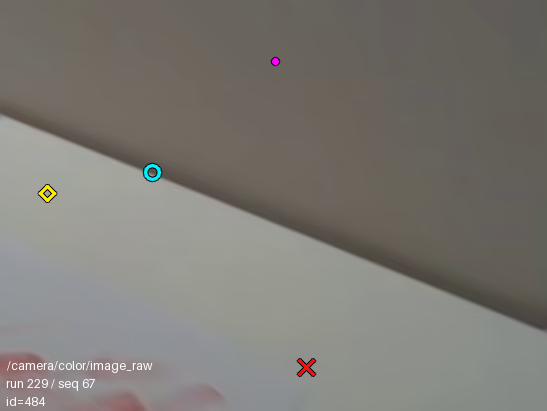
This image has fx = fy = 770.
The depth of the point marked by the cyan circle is 18 in.
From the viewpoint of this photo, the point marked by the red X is 13 in away.
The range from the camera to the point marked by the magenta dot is 16 in.
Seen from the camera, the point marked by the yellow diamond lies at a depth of 16 in.
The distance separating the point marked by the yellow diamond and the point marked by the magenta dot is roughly 5 in.
